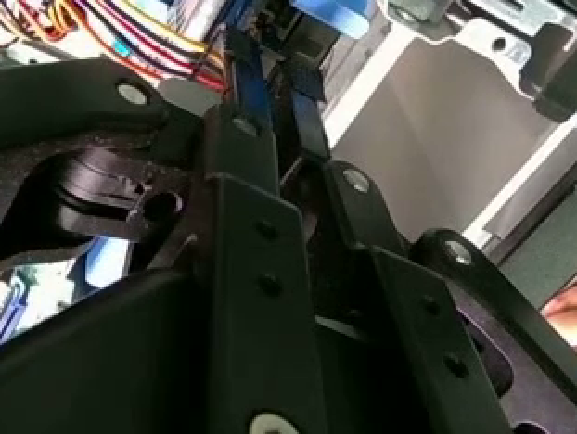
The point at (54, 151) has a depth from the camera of 3.8 in.
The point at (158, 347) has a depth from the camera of 3.1 in.
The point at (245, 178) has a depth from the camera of 4.2 in.
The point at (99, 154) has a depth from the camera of 4.1 in.
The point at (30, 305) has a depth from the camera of 15.2 in.
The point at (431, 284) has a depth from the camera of 4.0 in.
